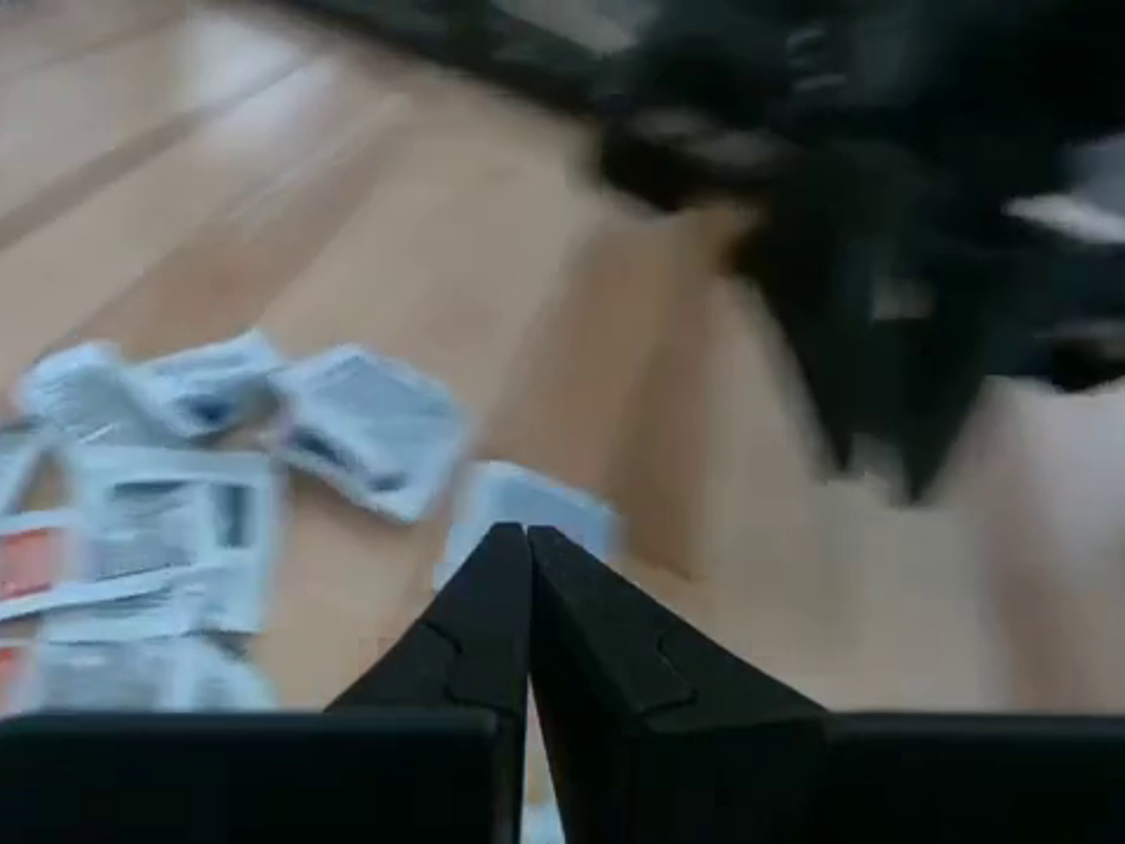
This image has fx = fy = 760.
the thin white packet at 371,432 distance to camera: 23.1 cm.
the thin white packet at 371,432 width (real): 6.2 cm.
